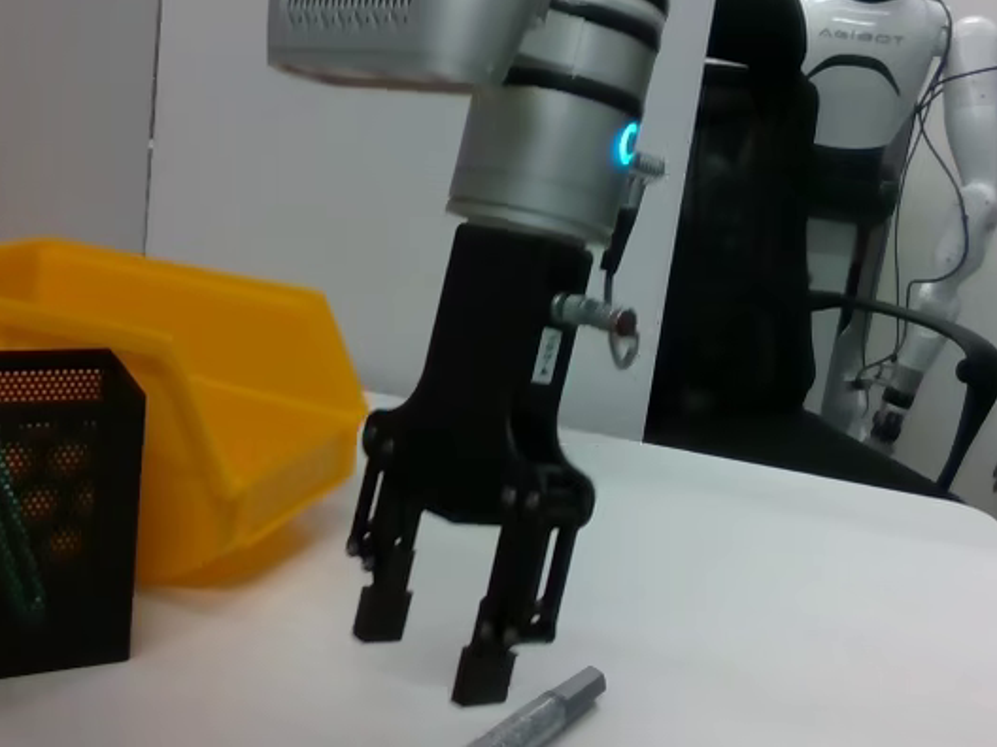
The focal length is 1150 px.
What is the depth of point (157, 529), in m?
0.507
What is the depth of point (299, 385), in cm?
61.2
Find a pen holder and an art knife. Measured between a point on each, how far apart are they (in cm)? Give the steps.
Pen holder: at (33, 512), depth ~ 42.7 cm
Art knife: at (539, 713), depth ~ 43.0 cm
Gap across the image ~ 20.1 cm
Depth gap = 43.0 - 42.7 = 0.3 cm
Straight-line distance = sqrt(gap across the image**2 + depth gap**2) = sqrt(20.1**2 + 0.3**2) = 20.1 cm
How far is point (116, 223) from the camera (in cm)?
85.1
